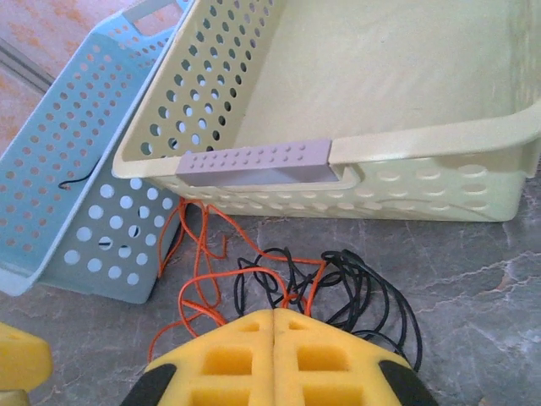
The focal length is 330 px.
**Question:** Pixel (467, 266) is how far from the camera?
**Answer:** About 15.0 centimeters from the camera.

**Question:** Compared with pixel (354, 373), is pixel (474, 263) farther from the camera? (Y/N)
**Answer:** Y

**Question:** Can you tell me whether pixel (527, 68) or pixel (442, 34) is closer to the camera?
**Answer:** The closer one is pixel (527, 68).

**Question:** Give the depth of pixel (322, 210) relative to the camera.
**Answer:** That's 18.6 centimeters.

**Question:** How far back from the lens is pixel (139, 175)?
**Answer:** Around 17.4 centimeters.

